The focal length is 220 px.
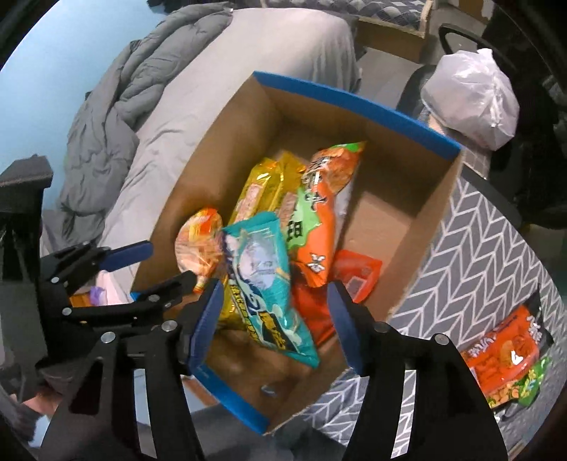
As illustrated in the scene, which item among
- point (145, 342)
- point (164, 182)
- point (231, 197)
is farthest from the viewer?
point (164, 182)

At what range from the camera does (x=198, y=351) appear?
0.074 metres

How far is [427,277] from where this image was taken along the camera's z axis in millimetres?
203

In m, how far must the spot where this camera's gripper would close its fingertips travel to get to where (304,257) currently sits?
0.060

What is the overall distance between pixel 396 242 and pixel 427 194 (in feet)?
0.215

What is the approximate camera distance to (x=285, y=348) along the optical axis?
7.60 inches

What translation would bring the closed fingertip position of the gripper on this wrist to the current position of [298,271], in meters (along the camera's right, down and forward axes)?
(0.022, 0.004, 0.082)

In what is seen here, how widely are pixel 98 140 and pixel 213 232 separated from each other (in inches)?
42.02

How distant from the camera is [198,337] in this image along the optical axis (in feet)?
0.252

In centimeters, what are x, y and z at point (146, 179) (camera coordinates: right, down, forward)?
(-53.6, -20.9, 78.9)

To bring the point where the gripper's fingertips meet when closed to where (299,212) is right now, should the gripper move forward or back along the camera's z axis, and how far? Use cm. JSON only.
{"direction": "forward", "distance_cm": 6.1}

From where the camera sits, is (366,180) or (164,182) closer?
(366,180)

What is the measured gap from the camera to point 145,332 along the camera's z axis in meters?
0.089

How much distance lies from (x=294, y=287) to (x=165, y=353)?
0.166 m

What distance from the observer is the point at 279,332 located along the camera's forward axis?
0.188 meters

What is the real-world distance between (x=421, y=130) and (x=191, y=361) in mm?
203

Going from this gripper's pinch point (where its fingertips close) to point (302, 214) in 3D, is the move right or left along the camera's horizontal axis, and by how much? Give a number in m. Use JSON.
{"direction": "right", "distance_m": 0.023}

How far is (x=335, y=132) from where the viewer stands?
9.00 inches

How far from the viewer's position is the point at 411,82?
1.468 ft

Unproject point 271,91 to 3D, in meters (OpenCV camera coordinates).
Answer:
(-0.004, -0.159, 0.217)

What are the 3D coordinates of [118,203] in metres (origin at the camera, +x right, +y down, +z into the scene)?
(-0.767, -0.131, 0.874)

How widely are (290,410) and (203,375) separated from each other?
0.091 meters

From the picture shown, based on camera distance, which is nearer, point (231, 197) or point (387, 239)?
point (387, 239)

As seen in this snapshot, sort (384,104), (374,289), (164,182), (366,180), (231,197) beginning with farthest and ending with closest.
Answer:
(384,104) → (164,182) → (231,197) → (366,180) → (374,289)

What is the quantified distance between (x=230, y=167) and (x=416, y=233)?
0.718 feet

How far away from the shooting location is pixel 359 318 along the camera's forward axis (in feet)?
0.270

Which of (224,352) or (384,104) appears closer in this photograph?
(224,352)
